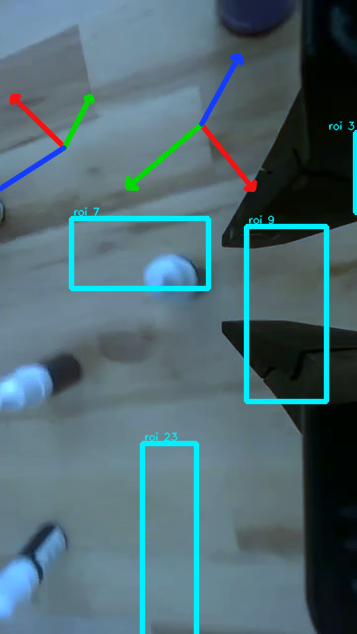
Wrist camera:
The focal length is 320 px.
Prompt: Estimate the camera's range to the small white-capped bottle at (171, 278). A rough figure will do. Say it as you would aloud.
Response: eleven centimetres

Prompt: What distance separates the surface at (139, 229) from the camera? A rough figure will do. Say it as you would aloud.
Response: fifteen centimetres

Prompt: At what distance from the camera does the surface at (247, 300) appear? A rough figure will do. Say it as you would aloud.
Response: fourteen centimetres

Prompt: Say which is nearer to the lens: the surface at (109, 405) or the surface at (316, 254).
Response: the surface at (316, 254)

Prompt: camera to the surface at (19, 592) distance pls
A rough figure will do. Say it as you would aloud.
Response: fifteen centimetres

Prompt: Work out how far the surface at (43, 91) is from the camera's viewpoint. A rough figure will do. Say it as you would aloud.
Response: sixteen centimetres

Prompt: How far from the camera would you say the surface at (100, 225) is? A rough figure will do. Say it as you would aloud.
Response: sixteen centimetres

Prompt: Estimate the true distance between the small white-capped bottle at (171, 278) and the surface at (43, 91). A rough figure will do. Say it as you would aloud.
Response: thirteen centimetres

